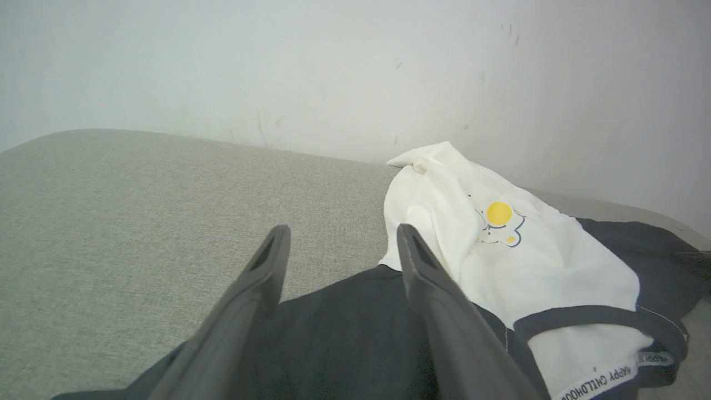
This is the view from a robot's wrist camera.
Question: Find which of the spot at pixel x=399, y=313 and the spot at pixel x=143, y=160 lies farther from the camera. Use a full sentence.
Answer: Between the spot at pixel x=399, y=313 and the spot at pixel x=143, y=160, the object deeper in the scene is the spot at pixel x=143, y=160.

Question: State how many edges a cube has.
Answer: A cube has twelve edges.

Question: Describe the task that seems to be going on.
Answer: The gripper seems to be reaching for clothing lying on a grey fabric surface, perhaps to pick it up or fold it.

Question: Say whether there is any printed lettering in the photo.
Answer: Yes, there is printed lettering.

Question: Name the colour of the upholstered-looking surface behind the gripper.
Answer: The surface is grey.

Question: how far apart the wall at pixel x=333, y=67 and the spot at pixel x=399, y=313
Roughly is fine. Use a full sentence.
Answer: A string stretched from the wall at pixel x=333, y=67 to the spot at pixel x=399, y=313 would measure 406 mm.

